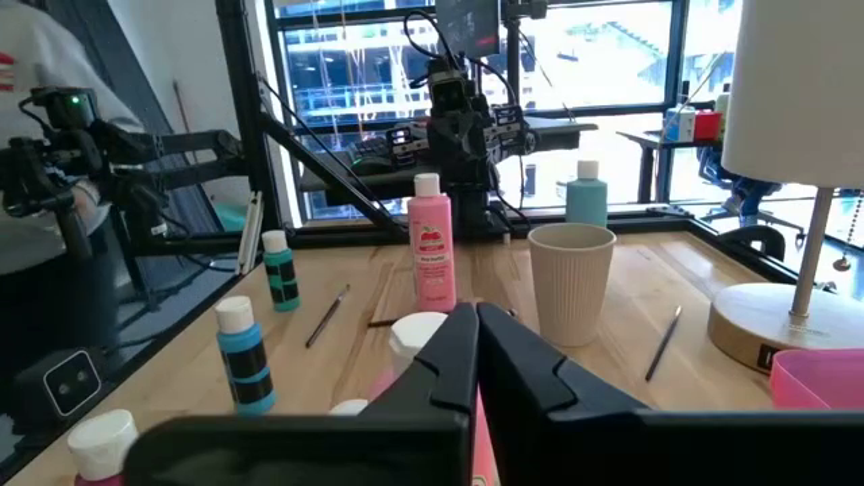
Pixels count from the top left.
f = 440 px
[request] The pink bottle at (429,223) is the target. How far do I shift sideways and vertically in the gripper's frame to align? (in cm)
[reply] left by 2.4, down by 9.3
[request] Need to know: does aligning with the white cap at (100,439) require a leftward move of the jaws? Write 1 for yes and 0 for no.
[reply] 1
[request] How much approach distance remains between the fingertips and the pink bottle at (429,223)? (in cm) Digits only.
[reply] 36.4
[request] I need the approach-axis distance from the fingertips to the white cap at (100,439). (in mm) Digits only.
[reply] 69
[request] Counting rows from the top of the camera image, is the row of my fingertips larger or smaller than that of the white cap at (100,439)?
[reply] smaller
